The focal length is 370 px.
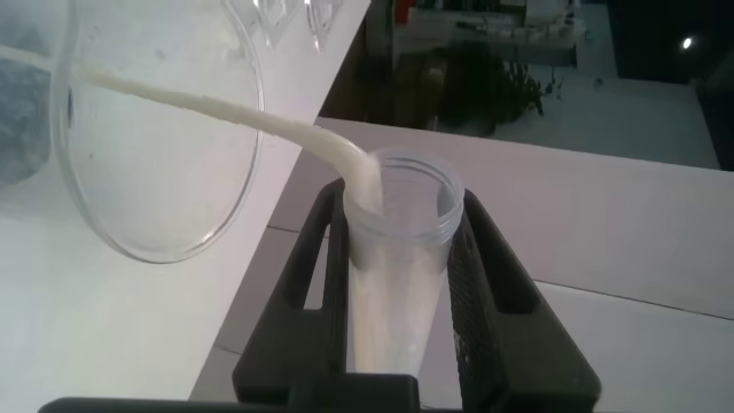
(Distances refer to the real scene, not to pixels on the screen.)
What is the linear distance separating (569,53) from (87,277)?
3.77 meters

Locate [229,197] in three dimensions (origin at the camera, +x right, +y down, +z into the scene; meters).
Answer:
(-0.110, -0.011, 0.304)

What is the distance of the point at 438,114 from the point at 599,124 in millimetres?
1389

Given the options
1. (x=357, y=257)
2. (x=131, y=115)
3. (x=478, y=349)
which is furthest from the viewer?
(x=131, y=115)

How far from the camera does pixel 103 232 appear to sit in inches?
7.59

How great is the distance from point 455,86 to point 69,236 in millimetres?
3529

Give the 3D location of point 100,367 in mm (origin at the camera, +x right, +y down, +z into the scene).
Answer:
(-148, 88, 206)

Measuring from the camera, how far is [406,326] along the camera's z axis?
5.08 inches

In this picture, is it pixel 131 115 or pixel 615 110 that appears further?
pixel 615 110

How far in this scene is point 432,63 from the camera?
3210 mm

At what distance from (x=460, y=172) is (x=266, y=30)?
911 millimetres

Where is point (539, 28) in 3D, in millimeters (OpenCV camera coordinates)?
(1442, -1506, 3043)

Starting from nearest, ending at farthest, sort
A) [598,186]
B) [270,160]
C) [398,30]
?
[270,160], [598,186], [398,30]

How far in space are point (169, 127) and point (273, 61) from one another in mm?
143

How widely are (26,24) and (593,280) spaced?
1.14m

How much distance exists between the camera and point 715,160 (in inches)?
114.55

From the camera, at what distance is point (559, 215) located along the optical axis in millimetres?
1046

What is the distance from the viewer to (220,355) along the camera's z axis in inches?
39.42

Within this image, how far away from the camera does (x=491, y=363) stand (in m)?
0.07

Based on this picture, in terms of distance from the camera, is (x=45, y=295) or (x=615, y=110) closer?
(x=45, y=295)

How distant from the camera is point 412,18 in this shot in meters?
3.07

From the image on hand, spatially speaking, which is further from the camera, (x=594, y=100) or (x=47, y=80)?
(x=594, y=100)

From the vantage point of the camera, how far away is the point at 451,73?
10.925ft
